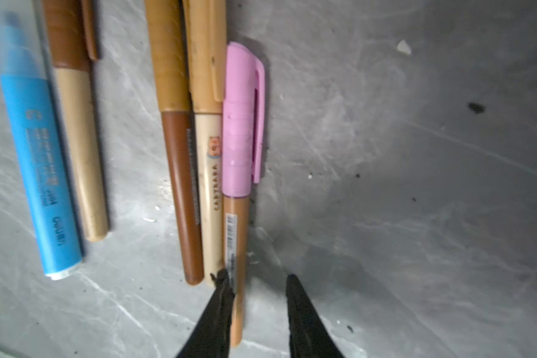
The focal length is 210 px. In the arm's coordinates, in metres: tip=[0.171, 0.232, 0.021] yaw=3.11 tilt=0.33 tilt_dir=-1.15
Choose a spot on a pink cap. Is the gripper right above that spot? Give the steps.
Pink cap: pixel (240, 117)
Going straight down, the gripper lands at: (258, 268)
Gap right in the picture: about -0.007 m
Gap up in the picture: about 0.072 m
Picture right, in the arm's axes = (cos(yaw), sin(yaw)) = (cos(3.11), sin(3.11)) = (-1.000, 0.032)
Picture up, in the arm's axes = (-sin(yaw), cos(yaw)) = (-0.032, -1.000)
Move = gap right * picture right + gap up * picture up = -0.007 * (-1.000, 0.032) + 0.072 * (-0.032, -1.000) = (0.005, -0.072) m
Target = tip + move = (0.171, 0.232) + (0.005, -0.072) = (0.176, 0.160) m
Distance to move = sqrt(0.005^2 + (-0.072)^2) = 0.072 m
Lined up (within 0.02 m)? 0.072 >= 0.02, so no
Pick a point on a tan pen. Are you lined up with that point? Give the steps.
Tan pen: pixel (237, 229)
Going straight down, the gripper lands at: (258, 268)
Gap right in the picture: about -0.010 m
Gap up in the picture: about 0.024 m
Picture right, in the arm's axes = (cos(yaw), sin(yaw)) = (cos(3.11), sin(3.11)) = (-1.000, 0.032)
Picture up, in the arm's axes = (-sin(yaw), cos(yaw)) = (-0.032, -1.000)
Move = gap right * picture right + gap up * picture up = -0.010 * (-1.000, 0.032) + 0.024 * (-0.032, -1.000) = (0.009, -0.024) m
Target = tip + move = (0.171, 0.232) + (0.009, -0.024) = (0.180, 0.208) m
Distance to move = sqrt(0.009^2 + (-0.024)^2) = 0.026 m
Lined up (within 0.02 m)? 0.026 >= 0.02, so no
